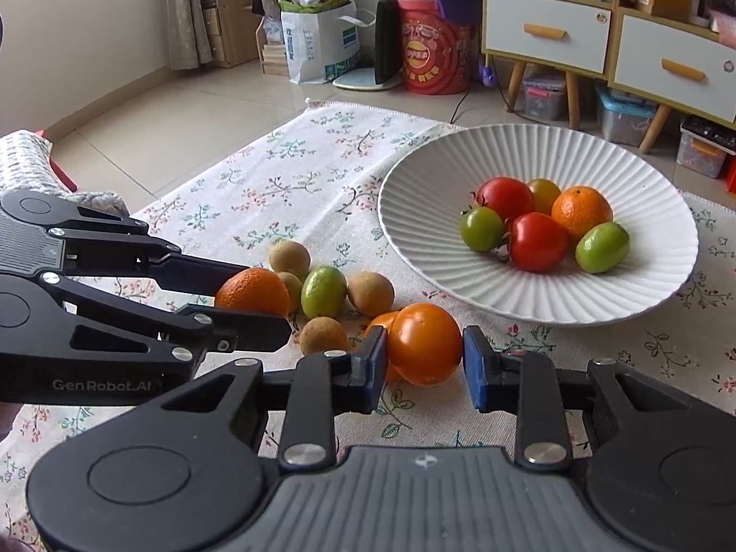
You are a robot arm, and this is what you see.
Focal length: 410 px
1. A laser rangefinder at the camera fires one pulse that strikes both the green tomato seen at 480,228 and the orange tomato seen at 426,346. Does the reflection off the green tomato seen at 480,228 come back later?
Yes.
2. If the green tomato seen at 480,228 and the green fruit seen at 605,245 traded places, would the green tomato seen at 480,228 then be on the right or left of the green fruit seen at 605,245 in the photo?
Right.
3. To blur out the green tomato seen at 480,228 for privacy, which half of the image should I blur, right or left?
Right.
4. If someone viewed this photo upside down, would the mandarin seen at 580,208 look lower than the orange tomato seen at 426,346 to them?
Yes.
5. If someone looked at this image through the back of the sheet, on which side of the mandarin seen at 580,208 would they see the orange tomato seen at 426,346, left or right?
Right.
6. Which way should the wrist shift in the image, right or left, to go from hovering above the orange tomato seen at 426,346 to hovering above the mandarin seen at 580,208?
Right.
